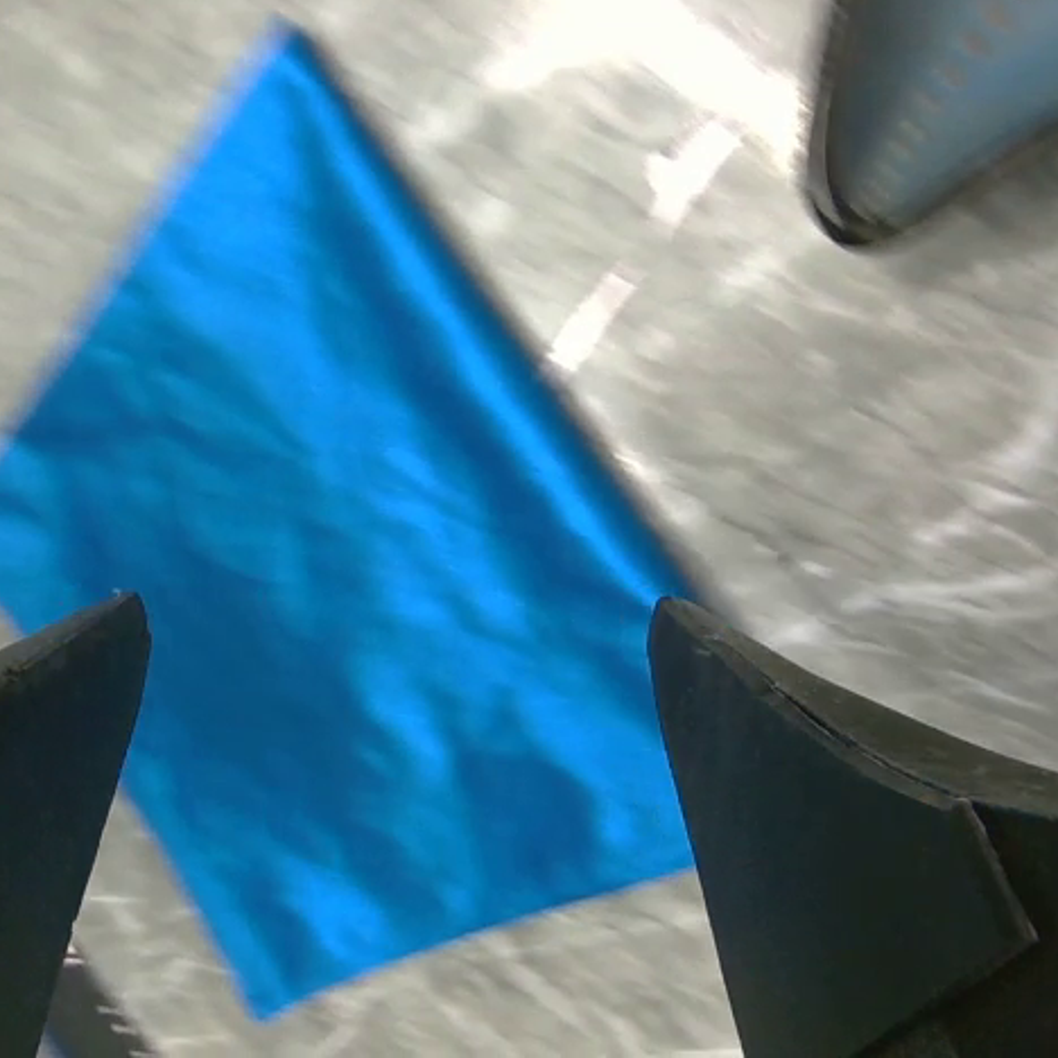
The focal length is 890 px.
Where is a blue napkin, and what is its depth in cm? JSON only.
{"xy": [299, 437], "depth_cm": 27.2}
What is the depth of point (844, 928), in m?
0.08
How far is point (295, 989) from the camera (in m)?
0.32
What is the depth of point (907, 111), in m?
0.14
